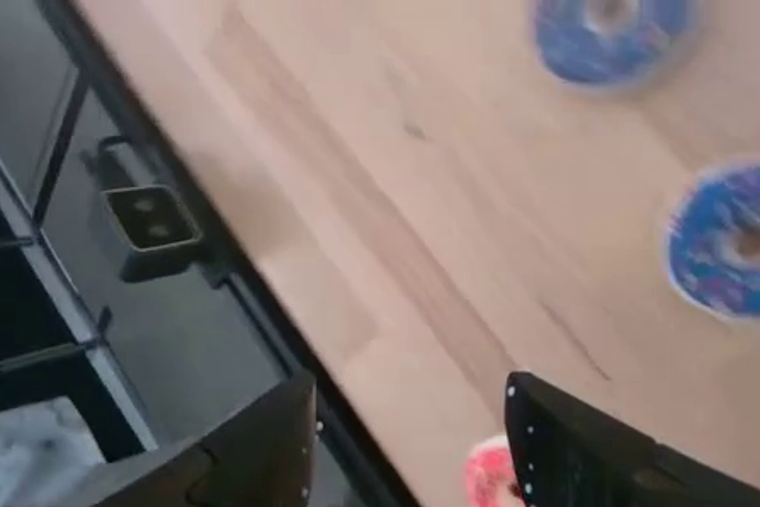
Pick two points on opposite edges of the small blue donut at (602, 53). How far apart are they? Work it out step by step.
True size ≈ 4.0 cm
Edge pixels: (539, 44), (675, 44)
Size in the image = 675 - 539 = 136 px
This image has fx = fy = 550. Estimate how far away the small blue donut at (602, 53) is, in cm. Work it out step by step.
Depth = focal length × true size / size in the image = 550 × 4.0 / 136 = 16.2 cm
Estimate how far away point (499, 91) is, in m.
0.21
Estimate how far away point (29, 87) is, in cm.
181.4
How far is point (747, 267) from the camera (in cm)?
15.8
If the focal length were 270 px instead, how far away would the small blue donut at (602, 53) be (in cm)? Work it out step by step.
Depth = focal length × true size / size in the image = 270 × 4.0 / 136 = 7.9 cm
